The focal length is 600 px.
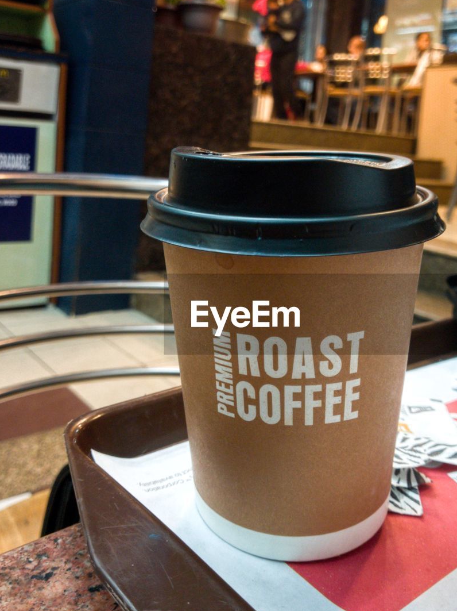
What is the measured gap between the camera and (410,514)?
0.43m

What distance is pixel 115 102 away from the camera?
2.70 m

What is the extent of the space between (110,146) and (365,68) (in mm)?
5580

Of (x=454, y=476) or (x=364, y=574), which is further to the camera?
(x=454, y=476)

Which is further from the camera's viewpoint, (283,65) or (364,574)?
(283,65)

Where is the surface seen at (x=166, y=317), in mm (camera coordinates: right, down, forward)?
(-258, 50, 2518)

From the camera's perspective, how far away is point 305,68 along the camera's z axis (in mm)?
8127

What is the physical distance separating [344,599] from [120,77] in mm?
2673

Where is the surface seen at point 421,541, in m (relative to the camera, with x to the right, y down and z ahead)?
(0.13, 0.16, 0.40)

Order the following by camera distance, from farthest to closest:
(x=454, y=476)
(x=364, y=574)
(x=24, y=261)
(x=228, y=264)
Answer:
(x=24, y=261), (x=454, y=476), (x=364, y=574), (x=228, y=264)

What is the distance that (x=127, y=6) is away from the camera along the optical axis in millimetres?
2630

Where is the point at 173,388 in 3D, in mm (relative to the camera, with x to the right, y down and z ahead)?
(-52, 78, 564)

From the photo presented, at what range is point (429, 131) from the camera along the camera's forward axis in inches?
230

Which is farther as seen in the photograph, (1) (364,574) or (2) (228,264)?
(1) (364,574)

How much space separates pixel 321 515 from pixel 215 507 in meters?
0.07

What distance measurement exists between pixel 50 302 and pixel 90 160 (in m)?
0.71

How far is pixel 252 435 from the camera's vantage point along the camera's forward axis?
1.14 feet

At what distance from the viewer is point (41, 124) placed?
8.79 feet

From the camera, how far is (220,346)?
1.10 ft

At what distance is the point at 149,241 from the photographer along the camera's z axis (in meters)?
3.02

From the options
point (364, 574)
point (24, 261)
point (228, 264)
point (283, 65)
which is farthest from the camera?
point (283, 65)

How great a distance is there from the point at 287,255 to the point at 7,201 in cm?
261

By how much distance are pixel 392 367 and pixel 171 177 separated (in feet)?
0.56
